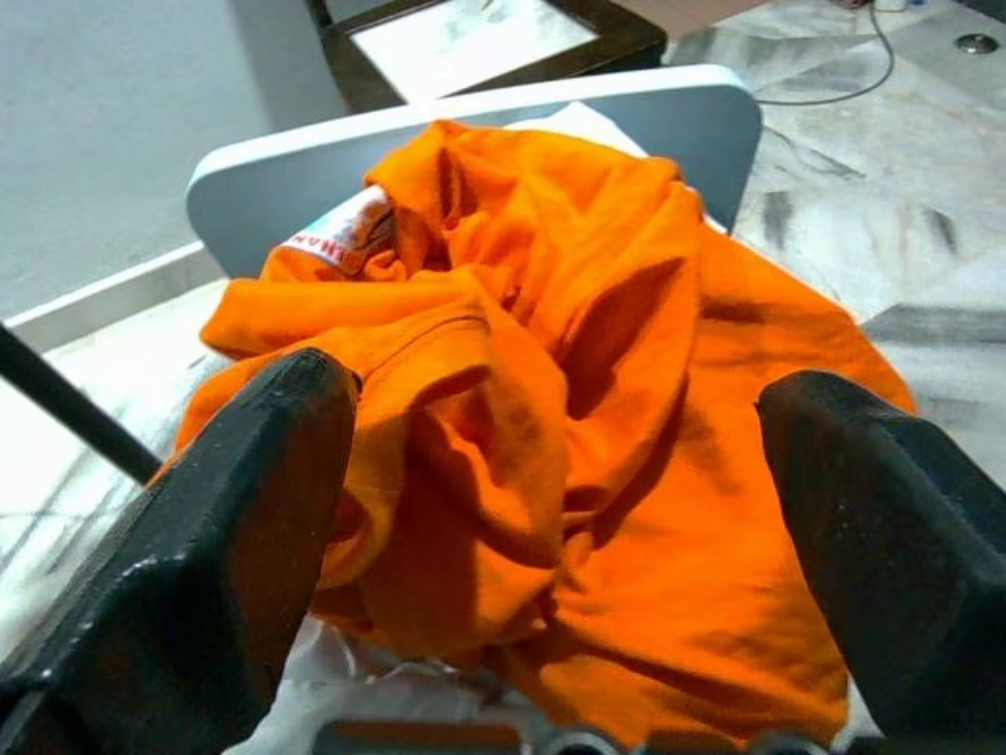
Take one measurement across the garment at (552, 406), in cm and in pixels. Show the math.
True size: about 22.4 cm
Endpoints: (487, 669), (617, 151)
Size in the image = sqrt((617 - 487)^2 + (669 - 151)^2) = 534 px
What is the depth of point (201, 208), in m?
0.416
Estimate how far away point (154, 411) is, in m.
1.126
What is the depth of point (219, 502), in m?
0.062
